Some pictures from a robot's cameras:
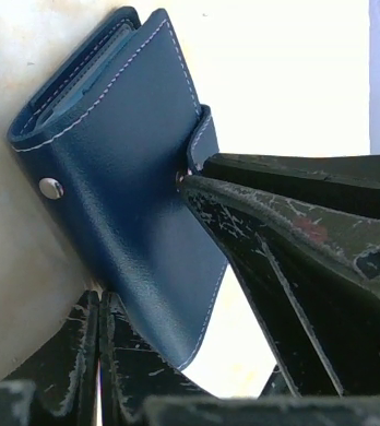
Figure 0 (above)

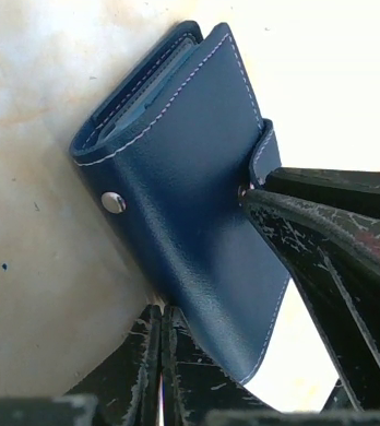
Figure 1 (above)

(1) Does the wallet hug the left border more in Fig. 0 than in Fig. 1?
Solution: yes
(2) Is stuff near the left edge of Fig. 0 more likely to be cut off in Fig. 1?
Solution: no
